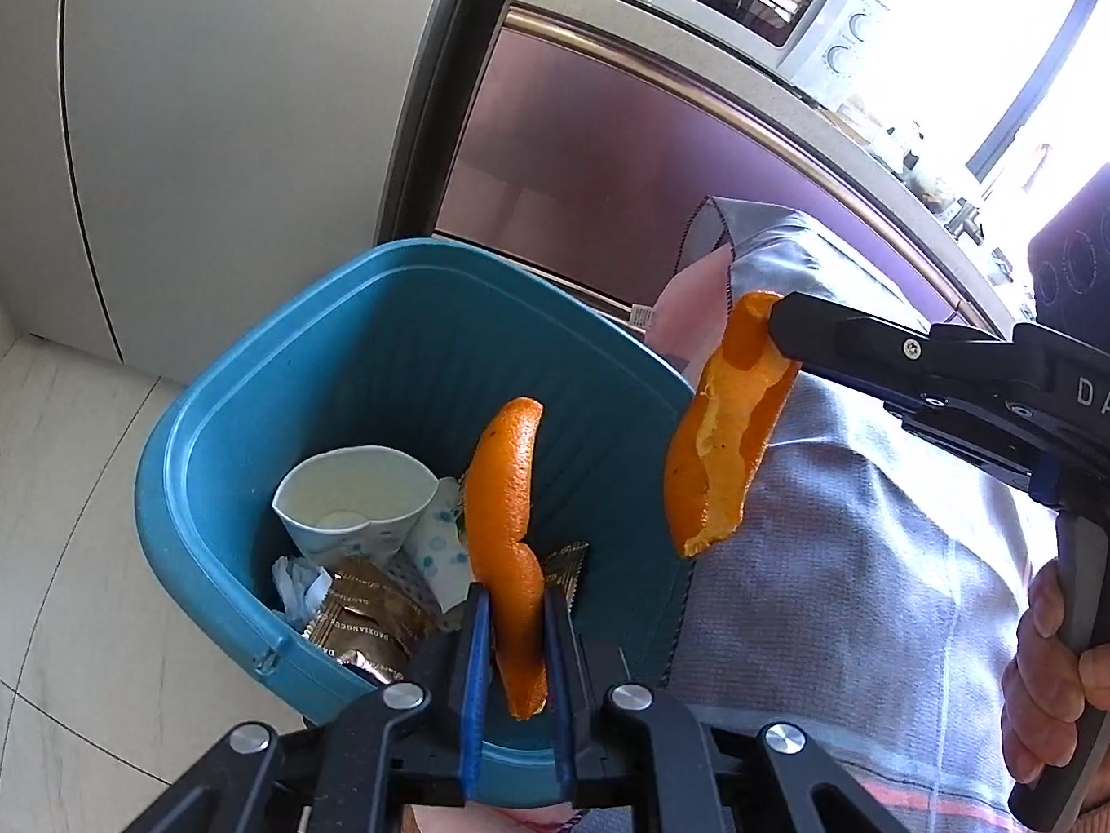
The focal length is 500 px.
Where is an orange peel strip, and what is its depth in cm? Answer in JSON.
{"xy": [505, 551], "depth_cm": 12.0}
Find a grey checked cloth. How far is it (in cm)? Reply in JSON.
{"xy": [858, 566], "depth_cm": 13.1}
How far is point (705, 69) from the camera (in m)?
0.37
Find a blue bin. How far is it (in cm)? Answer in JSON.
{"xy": [197, 469], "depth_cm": 15.4}
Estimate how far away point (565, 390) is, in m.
0.26
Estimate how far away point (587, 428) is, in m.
0.26
